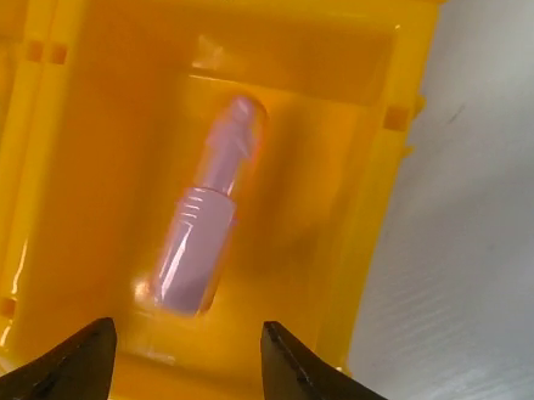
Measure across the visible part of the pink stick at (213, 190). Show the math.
Physical span ≈ 9.4 cm
Opposite edges: (175, 310), (244, 96)
Apparent span = √((244 − 175)² + (310 − 96)²) = 225 px
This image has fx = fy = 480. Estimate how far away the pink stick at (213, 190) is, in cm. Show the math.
Distance = focal length × physical span / apparent span = 480 × 9.4 / 225 = 20.1 cm
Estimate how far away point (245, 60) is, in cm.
19.3
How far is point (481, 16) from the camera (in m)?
0.208
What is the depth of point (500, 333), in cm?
21.1
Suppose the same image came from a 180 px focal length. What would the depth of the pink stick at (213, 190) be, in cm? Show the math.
Distance = focal length × physical span / apparent span = 180 × 9.4 / 225 = 7.5 cm
